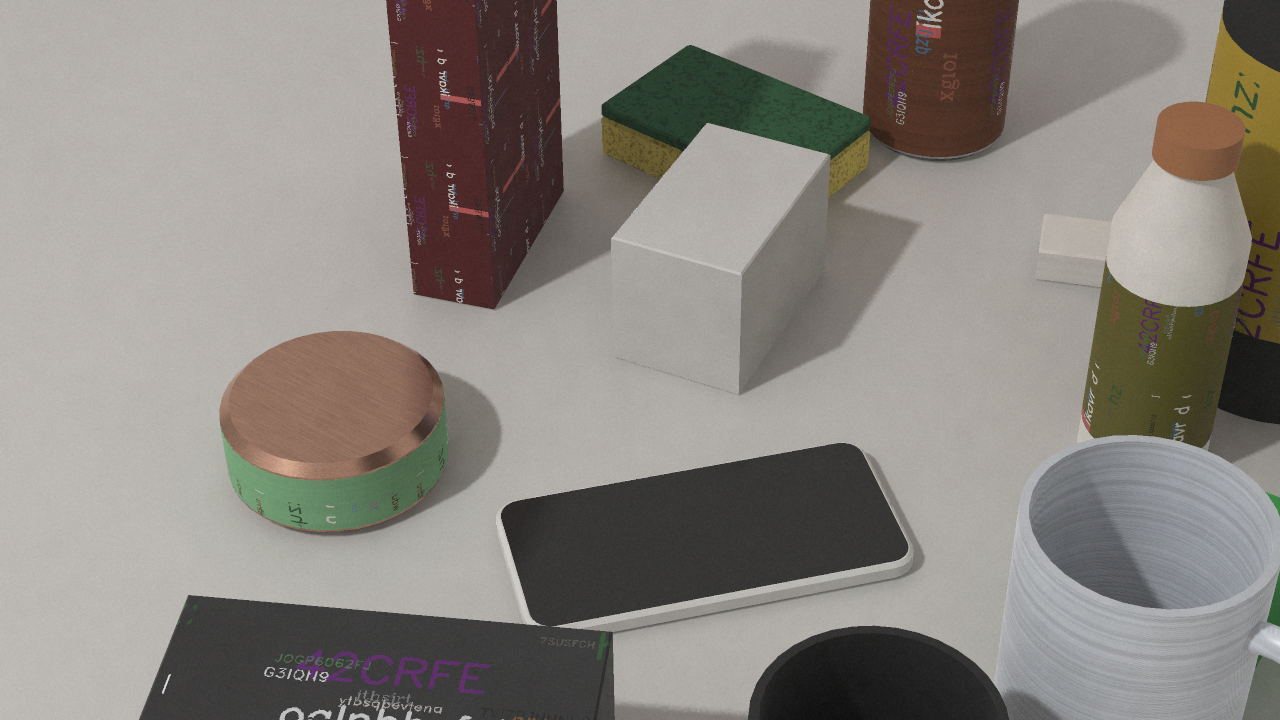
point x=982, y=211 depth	97.4 cm
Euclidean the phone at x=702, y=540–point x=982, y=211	25.3 cm
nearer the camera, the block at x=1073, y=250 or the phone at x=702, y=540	The phone
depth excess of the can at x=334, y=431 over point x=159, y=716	15.6 cm
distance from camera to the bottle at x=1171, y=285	77.1 cm
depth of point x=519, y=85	89.7 cm
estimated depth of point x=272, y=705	65.8 cm
